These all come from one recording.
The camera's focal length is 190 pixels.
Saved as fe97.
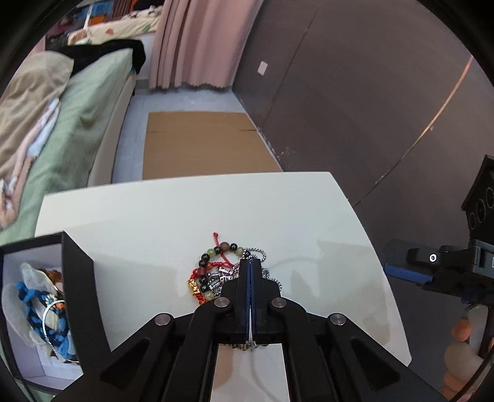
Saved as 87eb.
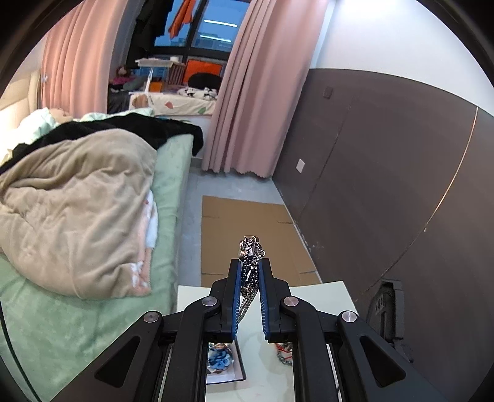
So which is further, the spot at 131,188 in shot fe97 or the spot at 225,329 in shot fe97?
The spot at 131,188 in shot fe97.
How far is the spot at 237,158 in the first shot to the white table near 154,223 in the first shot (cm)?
Roughly 81.0 cm.
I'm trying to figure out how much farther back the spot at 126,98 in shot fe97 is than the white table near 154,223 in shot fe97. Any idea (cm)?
Roughly 56.7 cm.
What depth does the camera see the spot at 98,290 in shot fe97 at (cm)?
Roughly 11.9 cm.
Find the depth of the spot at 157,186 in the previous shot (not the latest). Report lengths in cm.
Roughly 19.6 cm.
